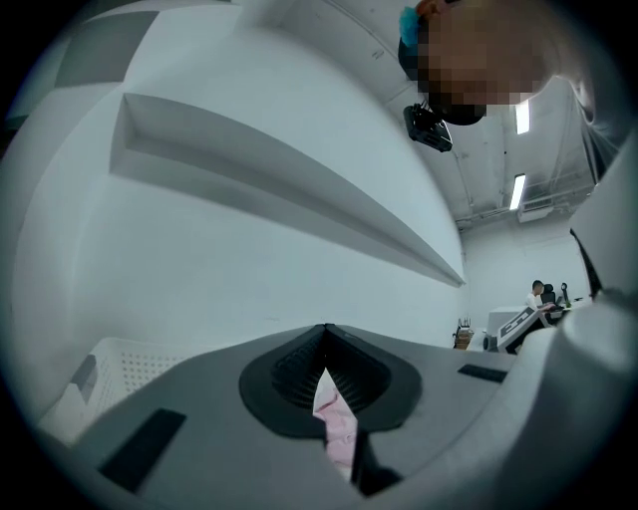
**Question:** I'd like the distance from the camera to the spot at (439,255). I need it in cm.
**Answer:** 106.7

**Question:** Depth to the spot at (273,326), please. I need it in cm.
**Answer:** 39.5

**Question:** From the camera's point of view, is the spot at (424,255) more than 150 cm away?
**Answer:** No.

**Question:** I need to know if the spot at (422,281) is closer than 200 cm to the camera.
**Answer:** Yes.

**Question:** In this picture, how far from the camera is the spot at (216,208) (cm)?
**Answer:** 35.3

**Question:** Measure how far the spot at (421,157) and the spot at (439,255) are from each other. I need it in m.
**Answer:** 1.293

